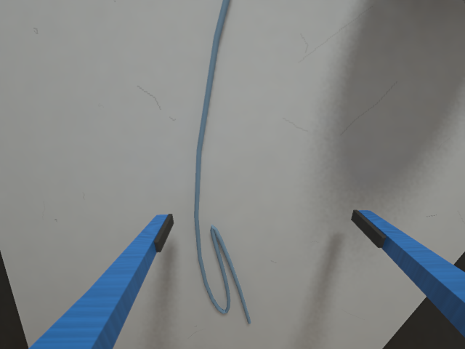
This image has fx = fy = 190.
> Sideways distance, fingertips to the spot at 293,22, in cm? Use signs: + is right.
1.1
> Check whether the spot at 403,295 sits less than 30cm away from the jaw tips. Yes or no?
Yes.
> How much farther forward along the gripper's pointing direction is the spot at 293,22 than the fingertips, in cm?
1.4
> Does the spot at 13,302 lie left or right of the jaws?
left
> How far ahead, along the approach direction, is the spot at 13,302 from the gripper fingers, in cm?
1.4
